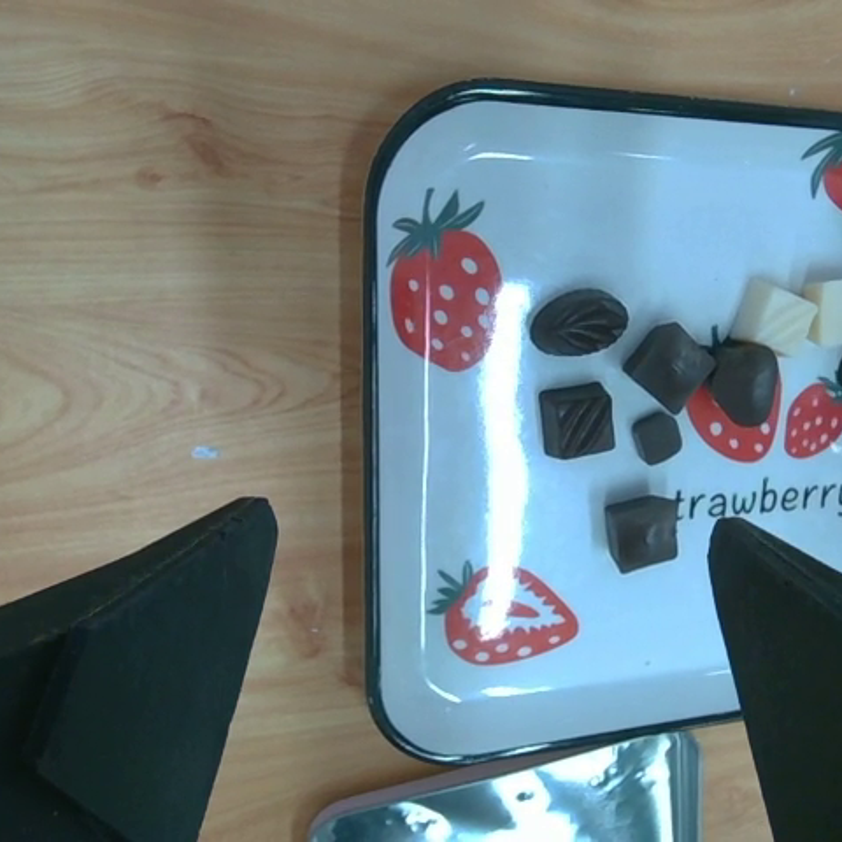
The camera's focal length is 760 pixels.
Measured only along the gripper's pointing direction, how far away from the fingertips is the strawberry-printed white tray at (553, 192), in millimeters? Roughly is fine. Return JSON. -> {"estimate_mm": 163}
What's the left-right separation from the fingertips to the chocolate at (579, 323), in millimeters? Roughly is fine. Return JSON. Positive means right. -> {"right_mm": 31}
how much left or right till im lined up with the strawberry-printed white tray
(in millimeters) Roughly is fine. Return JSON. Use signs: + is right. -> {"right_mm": 20}
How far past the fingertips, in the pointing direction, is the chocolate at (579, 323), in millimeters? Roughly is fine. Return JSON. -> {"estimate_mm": 129}
